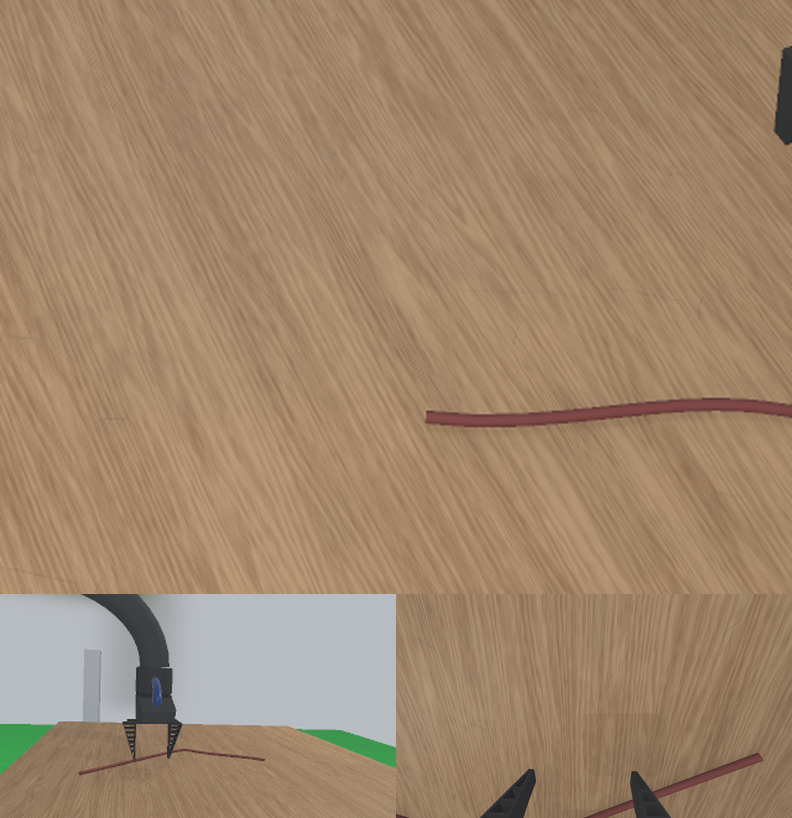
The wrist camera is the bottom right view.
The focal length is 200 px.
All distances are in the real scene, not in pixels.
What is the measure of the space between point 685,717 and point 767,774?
0.304 feet

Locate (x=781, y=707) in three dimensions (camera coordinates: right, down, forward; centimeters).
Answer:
(13.2, 0.1, 14.2)

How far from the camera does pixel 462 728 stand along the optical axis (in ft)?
0.525

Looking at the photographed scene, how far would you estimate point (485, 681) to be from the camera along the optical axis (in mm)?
143

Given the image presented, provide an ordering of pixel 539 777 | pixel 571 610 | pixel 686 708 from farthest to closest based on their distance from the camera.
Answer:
pixel 539 777, pixel 686 708, pixel 571 610

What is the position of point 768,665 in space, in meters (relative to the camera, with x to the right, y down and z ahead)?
(0.113, -0.026, 0.131)

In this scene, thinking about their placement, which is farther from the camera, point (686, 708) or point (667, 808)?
point (667, 808)

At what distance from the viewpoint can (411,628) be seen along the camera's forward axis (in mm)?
130

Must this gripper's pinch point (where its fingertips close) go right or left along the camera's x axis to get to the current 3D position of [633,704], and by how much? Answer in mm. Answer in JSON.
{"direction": "right", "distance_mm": 37}

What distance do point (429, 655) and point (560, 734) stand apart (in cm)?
10.4

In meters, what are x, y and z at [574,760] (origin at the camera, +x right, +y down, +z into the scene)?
(-0.017, 0.045, 0.169)

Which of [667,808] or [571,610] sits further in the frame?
[667,808]

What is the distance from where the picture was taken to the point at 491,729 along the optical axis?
0.524 ft

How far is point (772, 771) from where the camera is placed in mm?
166

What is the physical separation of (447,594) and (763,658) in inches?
7.84

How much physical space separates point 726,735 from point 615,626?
116 millimetres

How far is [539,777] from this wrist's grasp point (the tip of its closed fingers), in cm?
5.9

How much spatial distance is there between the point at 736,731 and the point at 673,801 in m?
0.083

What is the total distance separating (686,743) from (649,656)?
7.6 cm

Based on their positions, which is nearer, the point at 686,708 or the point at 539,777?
the point at 686,708

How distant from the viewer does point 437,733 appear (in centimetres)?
16.3

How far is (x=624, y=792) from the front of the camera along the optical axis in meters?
0.182

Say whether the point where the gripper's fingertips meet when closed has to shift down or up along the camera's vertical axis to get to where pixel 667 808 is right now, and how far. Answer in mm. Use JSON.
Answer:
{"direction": "down", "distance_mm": 47}

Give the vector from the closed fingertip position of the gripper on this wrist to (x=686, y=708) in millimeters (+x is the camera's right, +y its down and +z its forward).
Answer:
(74, -46, 7)

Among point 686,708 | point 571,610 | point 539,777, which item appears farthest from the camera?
point 539,777

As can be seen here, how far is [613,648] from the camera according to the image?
0.130m

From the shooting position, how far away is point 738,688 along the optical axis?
0.138 m
